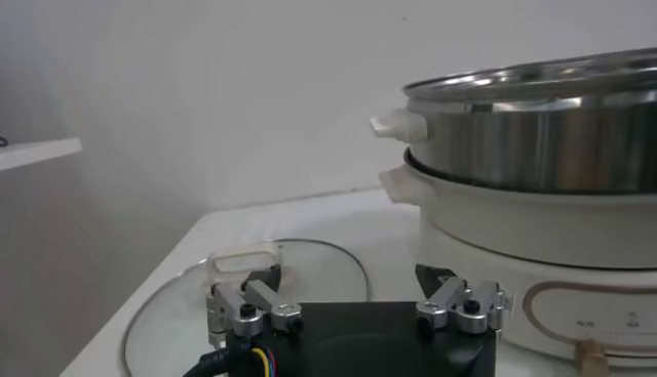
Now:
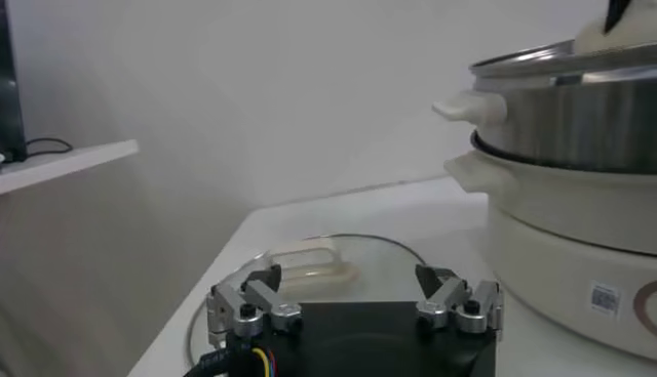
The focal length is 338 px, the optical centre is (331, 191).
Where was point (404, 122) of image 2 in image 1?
[357, 133]
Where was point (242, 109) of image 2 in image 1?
[197, 111]
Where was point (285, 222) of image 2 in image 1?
[236, 226]
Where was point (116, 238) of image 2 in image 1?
[56, 238]
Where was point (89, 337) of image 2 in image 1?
[18, 345]
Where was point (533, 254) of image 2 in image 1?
[451, 261]
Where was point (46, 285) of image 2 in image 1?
out of view
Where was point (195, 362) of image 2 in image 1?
[128, 364]
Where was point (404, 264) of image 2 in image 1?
[345, 269]
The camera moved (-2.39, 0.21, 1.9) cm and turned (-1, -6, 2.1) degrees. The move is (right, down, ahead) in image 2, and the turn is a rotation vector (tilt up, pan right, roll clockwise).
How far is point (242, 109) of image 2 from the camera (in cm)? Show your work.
In image 1: (197, 111)
Lens distortion: small
Corrected for the turn = (197, 111) rotated by (1, 6, -2.1) degrees = (233, 112)
Disparity in x = 233 - 242 = -9 px, too small to triangulate
Estimated depth: about 67.4 cm
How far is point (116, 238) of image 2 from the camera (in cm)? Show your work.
In image 1: (56, 238)
Lens distortion: small
Corrected for the turn = (56, 238) rotated by (1, 6, -2.1) degrees = (113, 237)
Disparity in x = 113 - 116 = -3 px, too small to triangulate
Estimated depth: about 79.7 cm
